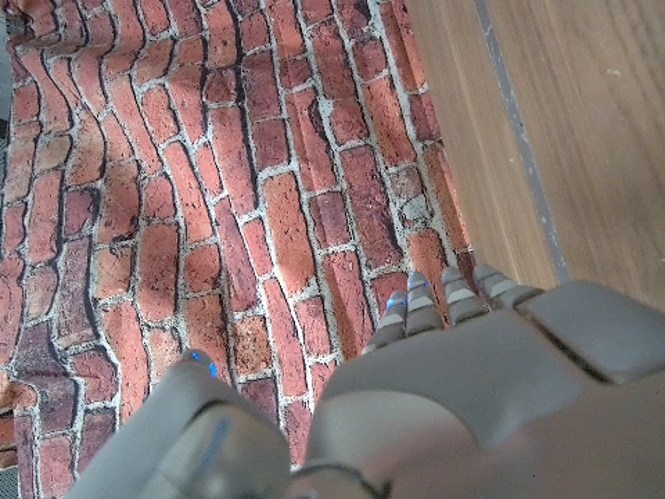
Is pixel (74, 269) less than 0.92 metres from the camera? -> Yes.
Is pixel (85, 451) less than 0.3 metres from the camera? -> No.
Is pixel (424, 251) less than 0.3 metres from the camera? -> No.
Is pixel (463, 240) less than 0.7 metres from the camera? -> Yes.
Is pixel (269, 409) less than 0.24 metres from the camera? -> No.
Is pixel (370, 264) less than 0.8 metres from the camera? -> Yes.
